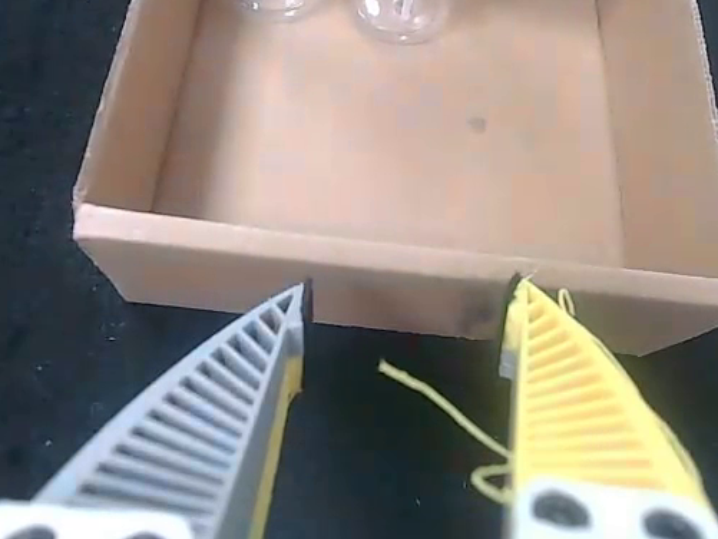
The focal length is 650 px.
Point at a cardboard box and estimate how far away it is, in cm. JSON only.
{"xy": [412, 284], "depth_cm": 15.3}
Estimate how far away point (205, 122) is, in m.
0.217
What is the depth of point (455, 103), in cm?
23.7
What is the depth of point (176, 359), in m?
0.183
